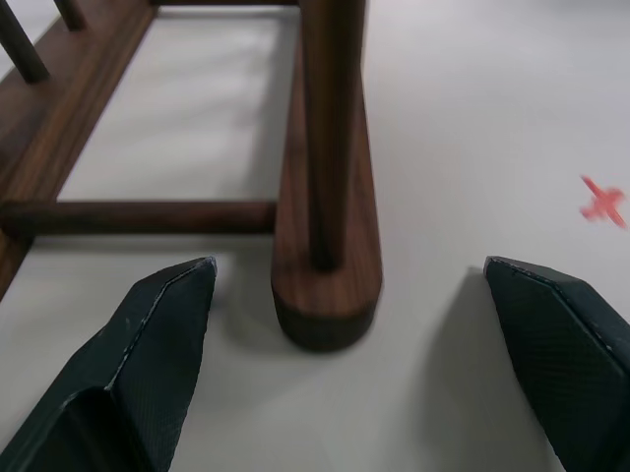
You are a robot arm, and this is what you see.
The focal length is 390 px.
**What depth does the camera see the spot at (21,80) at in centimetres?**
13.6

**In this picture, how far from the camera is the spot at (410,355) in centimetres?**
9.4

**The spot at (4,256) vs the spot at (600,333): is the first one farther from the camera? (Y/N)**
Y

